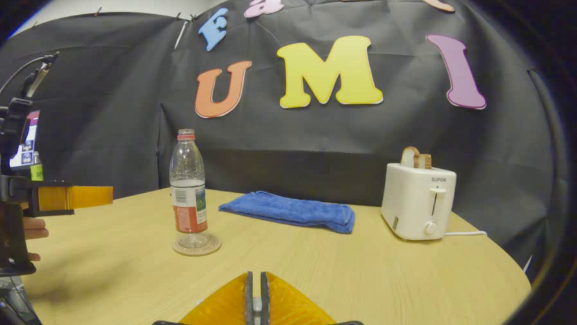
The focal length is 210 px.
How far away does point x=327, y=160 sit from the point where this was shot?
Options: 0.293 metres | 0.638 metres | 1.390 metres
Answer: 0.638 metres
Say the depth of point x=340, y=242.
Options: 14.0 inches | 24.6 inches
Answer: 14.0 inches
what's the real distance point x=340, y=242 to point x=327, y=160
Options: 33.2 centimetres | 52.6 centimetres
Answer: 33.2 centimetres
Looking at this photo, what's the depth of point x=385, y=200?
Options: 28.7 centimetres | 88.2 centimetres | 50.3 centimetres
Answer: 50.3 centimetres
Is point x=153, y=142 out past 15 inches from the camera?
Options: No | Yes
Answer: Yes
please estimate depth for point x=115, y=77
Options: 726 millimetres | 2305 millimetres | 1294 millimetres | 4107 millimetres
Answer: 726 millimetres
